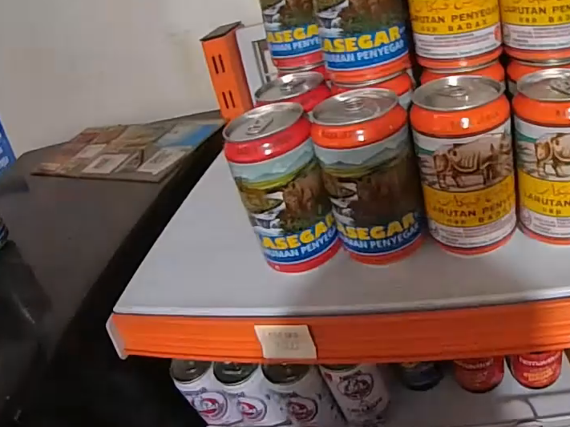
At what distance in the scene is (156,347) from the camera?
15.85 inches

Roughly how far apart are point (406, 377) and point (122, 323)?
0.922ft

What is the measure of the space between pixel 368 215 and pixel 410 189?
3.4 cm

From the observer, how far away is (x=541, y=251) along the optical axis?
0.991 ft

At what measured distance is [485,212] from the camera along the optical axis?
0.987ft

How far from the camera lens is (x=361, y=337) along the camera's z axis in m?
0.33

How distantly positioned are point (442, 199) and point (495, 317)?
85 millimetres

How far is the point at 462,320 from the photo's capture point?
0.981 ft

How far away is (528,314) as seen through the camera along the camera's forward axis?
28.3 centimetres

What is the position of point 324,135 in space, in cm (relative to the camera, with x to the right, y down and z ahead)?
(2.5, -4.9, 31.1)

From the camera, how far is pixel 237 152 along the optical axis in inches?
13.06

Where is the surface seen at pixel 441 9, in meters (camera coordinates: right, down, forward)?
(0.097, -0.136, 0.296)

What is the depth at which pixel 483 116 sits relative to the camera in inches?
10.71

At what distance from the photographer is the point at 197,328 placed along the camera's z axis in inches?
14.88

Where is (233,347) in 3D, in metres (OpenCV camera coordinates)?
(-0.044, 0.100, 0.367)
